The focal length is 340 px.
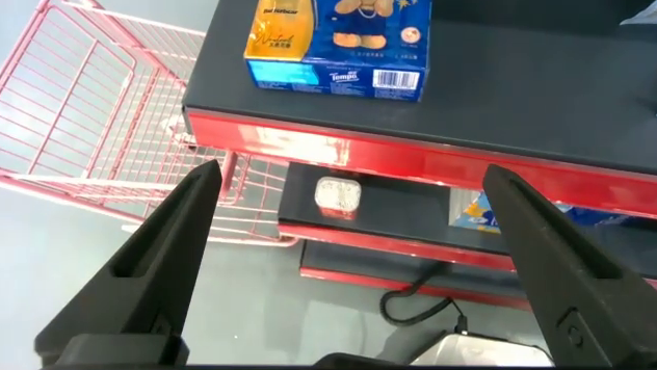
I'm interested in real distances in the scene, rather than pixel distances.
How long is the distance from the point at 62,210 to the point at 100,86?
1.907 ft

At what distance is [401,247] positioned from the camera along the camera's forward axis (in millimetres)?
736

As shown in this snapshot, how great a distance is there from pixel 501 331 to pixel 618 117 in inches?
38.81

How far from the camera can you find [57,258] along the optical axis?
131.1 centimetres

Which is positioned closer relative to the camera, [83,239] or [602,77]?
[602,77]

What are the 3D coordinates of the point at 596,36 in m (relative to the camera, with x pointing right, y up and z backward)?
(0.271, 0.150, -0.352)

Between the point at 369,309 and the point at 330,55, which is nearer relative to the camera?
the point at 330,55

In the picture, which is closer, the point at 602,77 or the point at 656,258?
the point at 602,77

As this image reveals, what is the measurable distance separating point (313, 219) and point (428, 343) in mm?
697

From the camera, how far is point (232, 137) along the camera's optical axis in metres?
0.37

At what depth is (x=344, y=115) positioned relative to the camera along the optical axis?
0.34 m

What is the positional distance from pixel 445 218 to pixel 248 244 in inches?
31.59

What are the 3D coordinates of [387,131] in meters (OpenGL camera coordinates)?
(0.055, 0.051, -0.330)

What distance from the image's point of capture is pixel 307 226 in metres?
0.75

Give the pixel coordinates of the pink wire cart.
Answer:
(89, 111)

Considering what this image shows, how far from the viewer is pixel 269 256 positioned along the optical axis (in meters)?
1.28

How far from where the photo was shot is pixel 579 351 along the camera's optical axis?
3.13 inches

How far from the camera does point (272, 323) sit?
121.5 centimetres
